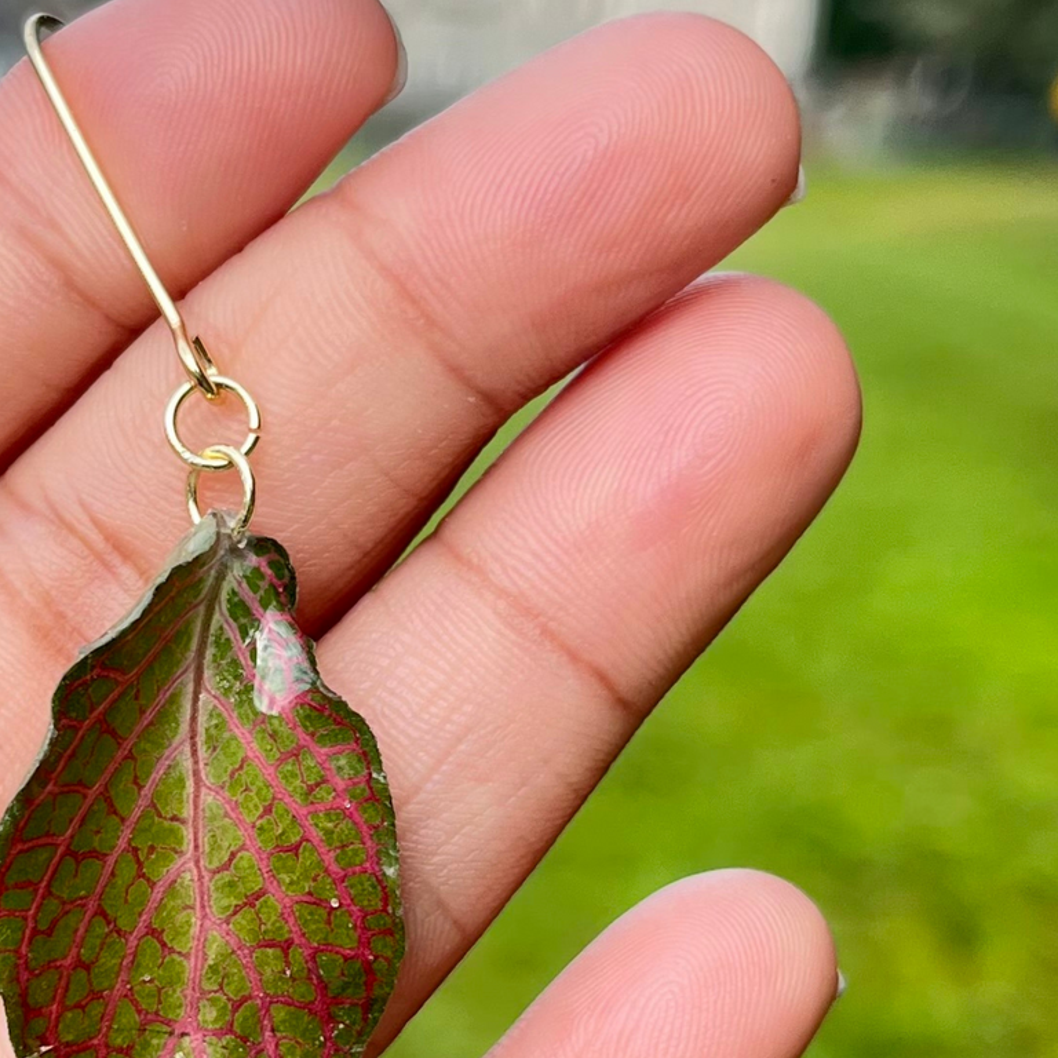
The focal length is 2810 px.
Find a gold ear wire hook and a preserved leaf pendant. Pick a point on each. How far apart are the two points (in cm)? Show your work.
Gold ear wire hook: pixel (117, 211), depth: about 17.1 cm
Preserved leaf pendant: pixel (194, 926), depth: about 16.6 cm
Gap across the image: about 4.4 cm
Depth gap = 17.1 - 16.6 = 0.5 cm
Straight-line distance = sqrt(gap across the image^2 + depth gap^2) = sqrt(4.4^2 + 0.5^2) = 4.4 cm
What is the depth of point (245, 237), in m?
0.18
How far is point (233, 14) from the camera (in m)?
0.17
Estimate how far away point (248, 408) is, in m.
0.17
